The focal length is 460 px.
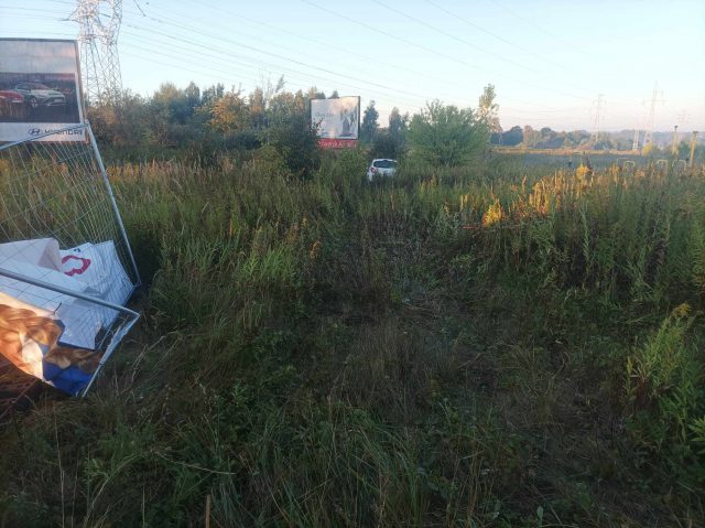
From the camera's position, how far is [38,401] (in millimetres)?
2684

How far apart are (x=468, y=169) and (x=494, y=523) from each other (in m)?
12.3

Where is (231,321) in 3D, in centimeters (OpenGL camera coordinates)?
(-89, -42, -337)

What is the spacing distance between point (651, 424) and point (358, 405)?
148 cm

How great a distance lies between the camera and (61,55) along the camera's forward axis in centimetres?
1636

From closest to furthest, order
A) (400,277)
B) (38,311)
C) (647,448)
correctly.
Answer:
(647,448)
(38,311)
(400,277)

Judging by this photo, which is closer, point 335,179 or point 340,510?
point 340,510

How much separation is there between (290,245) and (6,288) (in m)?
2.21

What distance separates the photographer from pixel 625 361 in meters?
2.89

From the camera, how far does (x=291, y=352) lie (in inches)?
125

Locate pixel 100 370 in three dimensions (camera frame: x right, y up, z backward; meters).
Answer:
(-1.62, -0.69, -2.95)

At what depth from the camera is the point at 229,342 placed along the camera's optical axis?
10.1 feet

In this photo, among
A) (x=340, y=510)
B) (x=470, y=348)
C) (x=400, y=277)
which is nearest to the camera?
(x=340, y=510)

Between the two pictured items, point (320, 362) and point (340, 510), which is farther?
point (320, 362)

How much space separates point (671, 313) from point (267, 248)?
328 centimetres

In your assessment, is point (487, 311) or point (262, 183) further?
point (262, 183)

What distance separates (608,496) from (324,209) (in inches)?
178

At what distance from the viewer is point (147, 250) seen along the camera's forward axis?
4699 millimetres

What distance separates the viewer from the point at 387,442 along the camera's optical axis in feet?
7.63

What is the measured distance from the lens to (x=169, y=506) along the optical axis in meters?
1.96

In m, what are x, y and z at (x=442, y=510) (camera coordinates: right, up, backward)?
(0.38, -1.04, -1.93)

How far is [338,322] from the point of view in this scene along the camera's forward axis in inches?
142

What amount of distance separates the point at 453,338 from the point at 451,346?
20cm
